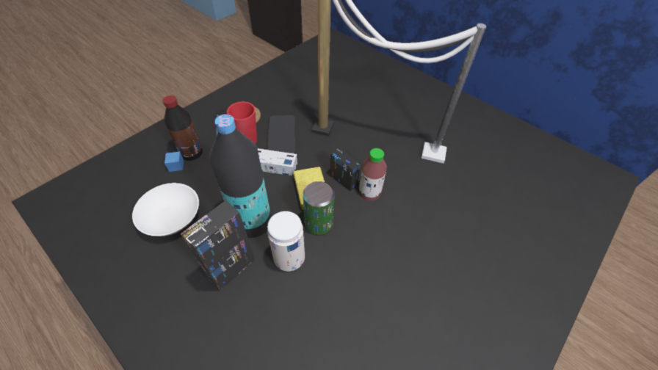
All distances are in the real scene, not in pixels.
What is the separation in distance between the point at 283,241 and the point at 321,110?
436 mm

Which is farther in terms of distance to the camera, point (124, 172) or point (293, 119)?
point (293, 119)

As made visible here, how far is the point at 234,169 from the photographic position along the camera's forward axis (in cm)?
61.0

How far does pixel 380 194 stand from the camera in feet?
2.828

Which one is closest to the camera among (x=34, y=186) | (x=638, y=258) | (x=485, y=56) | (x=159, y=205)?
(x=159, y=205)

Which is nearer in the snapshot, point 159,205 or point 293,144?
point 159,205

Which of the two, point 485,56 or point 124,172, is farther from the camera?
point 485,56

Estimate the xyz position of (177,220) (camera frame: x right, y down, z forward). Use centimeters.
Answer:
(-35.2, 8.3, 81.4)

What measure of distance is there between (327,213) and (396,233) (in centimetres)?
17.9

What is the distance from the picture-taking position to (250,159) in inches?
24.40

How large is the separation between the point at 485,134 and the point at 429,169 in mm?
233

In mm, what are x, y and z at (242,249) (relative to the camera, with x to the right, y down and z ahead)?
(-171, 129, 696)

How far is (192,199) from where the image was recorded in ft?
2.727

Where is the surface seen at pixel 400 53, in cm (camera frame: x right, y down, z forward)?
(15.7, -28.9, 76.8)

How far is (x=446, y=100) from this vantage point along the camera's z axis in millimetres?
1111

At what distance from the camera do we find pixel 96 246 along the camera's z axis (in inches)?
30.45

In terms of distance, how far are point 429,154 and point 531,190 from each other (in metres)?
0.269

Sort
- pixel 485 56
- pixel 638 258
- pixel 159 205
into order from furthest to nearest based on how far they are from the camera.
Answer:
pixel 638 258, pixel 485 56, pixel 159 205

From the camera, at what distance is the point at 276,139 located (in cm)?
97.7

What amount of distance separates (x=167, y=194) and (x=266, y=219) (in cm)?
26.3

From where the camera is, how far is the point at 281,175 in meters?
0.910

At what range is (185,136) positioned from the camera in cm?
87.0

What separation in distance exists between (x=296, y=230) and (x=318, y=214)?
0.092m
